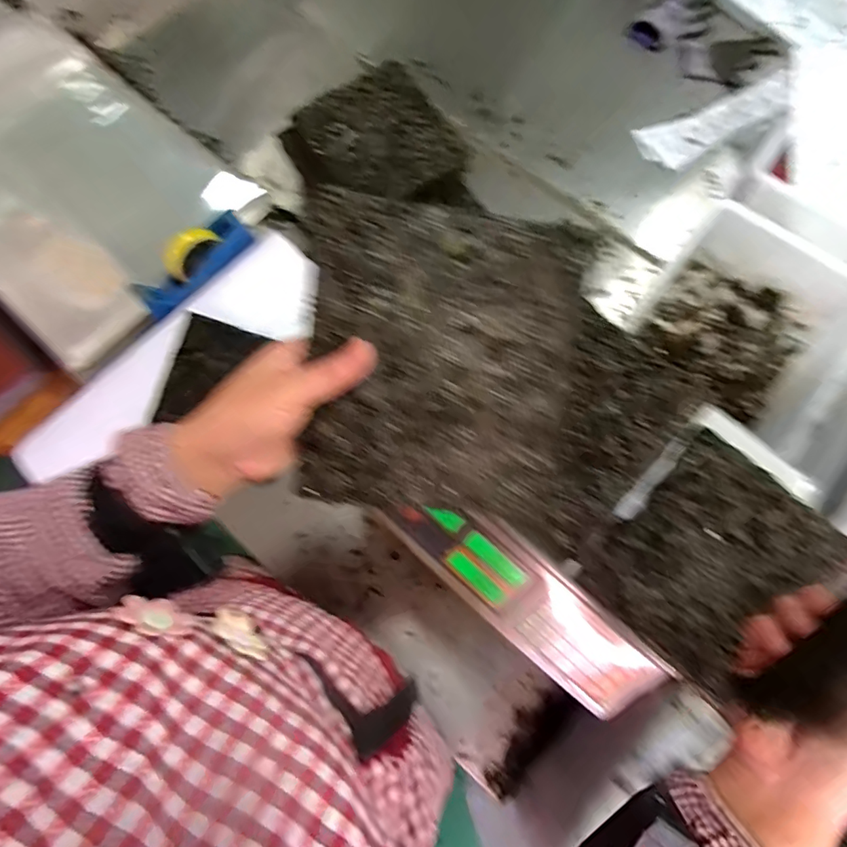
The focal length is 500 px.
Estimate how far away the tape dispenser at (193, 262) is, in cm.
77.8
